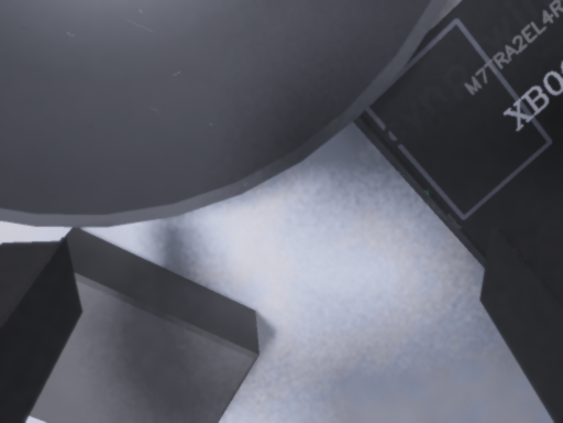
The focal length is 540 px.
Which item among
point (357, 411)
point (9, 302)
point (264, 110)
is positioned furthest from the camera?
point (357, 411)

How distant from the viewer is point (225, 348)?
0.16 m

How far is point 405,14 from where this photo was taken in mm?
120

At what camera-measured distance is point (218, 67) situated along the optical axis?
0.15 metres

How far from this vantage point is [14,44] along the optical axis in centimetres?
14.9

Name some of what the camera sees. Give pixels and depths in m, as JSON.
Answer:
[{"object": "block", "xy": [145, 344], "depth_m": 0.156}]

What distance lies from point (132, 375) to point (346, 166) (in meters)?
0.09

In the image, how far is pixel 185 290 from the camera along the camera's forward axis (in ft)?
0.57

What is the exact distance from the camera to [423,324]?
0.652 feet

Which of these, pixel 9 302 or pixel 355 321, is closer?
pixel 9 302

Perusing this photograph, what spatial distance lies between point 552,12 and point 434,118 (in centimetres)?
4.0

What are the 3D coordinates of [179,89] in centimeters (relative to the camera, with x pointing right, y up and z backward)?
(-2.8, 3.4, -14.9)

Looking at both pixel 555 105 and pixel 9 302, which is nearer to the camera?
pixel 9 302

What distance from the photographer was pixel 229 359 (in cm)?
16.0

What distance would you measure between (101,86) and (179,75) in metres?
0.02

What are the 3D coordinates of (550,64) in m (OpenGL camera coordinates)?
(0.073, 0.040, -0.146)

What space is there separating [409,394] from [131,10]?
0.17 m

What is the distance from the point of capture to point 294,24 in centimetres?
14.5
